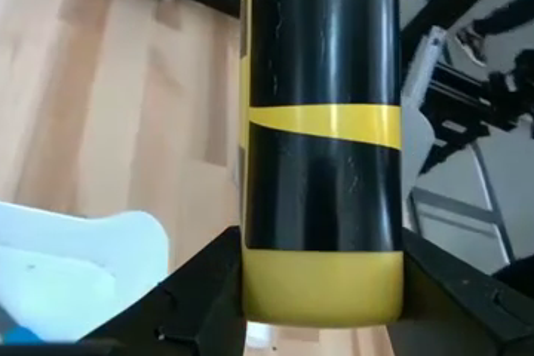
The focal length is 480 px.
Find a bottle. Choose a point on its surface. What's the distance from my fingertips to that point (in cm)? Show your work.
Where the fingertips would meet: at (319, 250), depth ≈ 11.0 cm
Bottle: at (319, 88), depth ≈ 8.5 cm
Forward = object depth - fingertip depth = 8.5 - 11.0 = -2.5 cm
Right of the fingertips ≈ -0.2 cm
Down from the fingertips ≈ -3.3 cm
Total distance = √(forward² + right² + down²) = √((-2.5)² + (-0.2)² + (-3.3)²) = 4.1 cm
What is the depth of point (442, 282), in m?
0.076
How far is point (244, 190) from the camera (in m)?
0.092
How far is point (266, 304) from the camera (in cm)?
8.5
